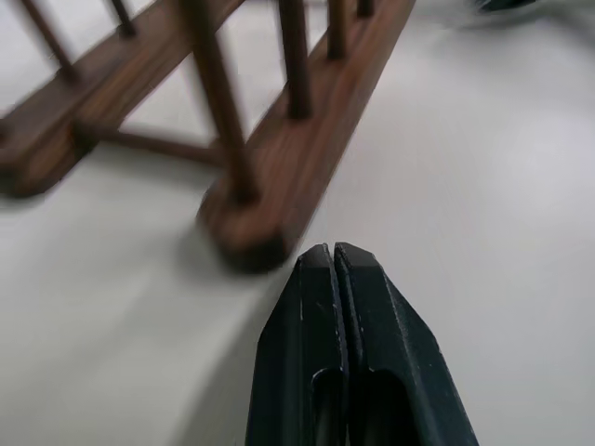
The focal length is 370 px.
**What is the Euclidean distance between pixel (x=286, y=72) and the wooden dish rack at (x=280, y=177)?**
1.3 inches

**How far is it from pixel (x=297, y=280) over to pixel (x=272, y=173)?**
1.6 inches

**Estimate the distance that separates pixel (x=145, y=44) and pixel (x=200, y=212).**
4.6 inches

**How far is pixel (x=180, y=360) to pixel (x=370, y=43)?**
5.3 inches

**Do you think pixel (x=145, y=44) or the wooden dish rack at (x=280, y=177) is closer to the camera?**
The wooden dish rack at (x=280, y=177)

